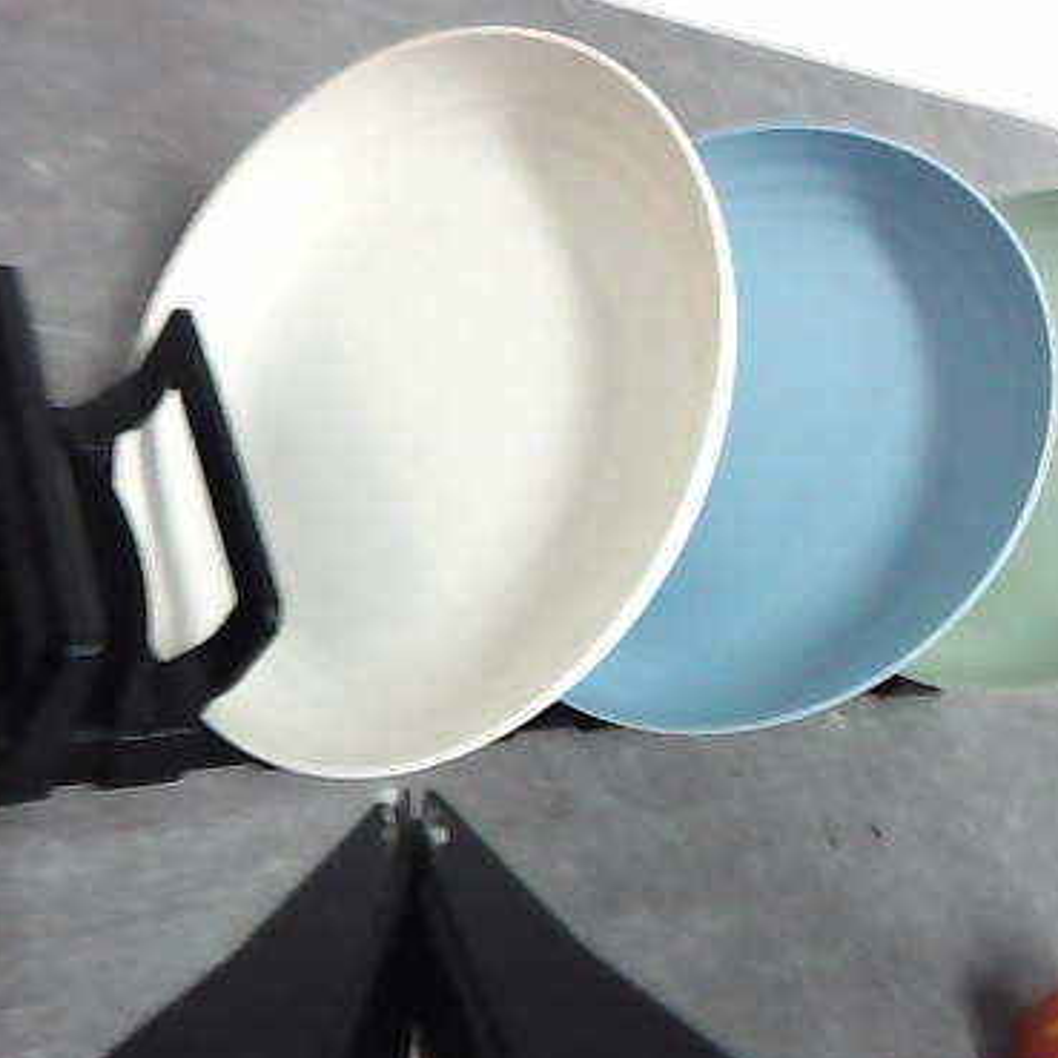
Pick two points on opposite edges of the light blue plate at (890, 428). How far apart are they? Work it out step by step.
Physical size ≈ 17.9 cm
Opposite edges: (773, 723), (908, 154)
Size in the image = √((908 − 773)² + (723 − 154)²) = 585 px
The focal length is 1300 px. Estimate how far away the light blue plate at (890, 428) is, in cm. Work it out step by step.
Depth = focal length × physical size / size in the image = 1300 × 17.9 / 585 = 39.8 cm
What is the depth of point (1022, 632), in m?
0.490
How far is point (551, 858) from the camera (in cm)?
41.6
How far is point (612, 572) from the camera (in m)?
0.322
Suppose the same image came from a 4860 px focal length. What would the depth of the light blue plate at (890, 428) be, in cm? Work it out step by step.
Depth = focal length × physical size / size in the image = 4860 × 17.9 / 585 = 148.7 cm
